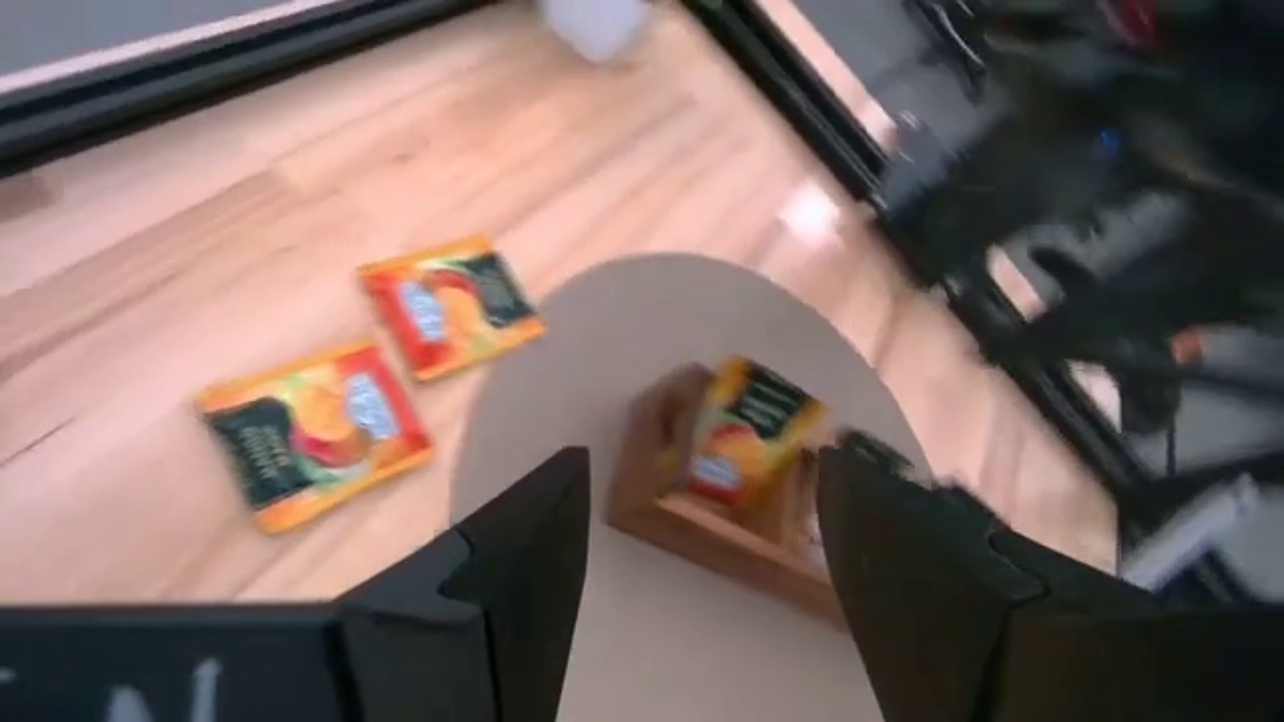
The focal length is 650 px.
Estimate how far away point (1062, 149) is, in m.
0.215
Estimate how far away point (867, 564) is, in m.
0.087
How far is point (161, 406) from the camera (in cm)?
25.0
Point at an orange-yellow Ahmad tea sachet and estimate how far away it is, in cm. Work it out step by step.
Pixel: (313, 422)
Endpoints: (286, 368), (350, 495)
Apparent size = √((350 - 286)² + (495 - 368)²) = 142 px
Actual size ≈ 6.2 cm
Distance from the camera = focal length × actual size / apparent size = 650 × 6.2 / 142 = 28.4 cm
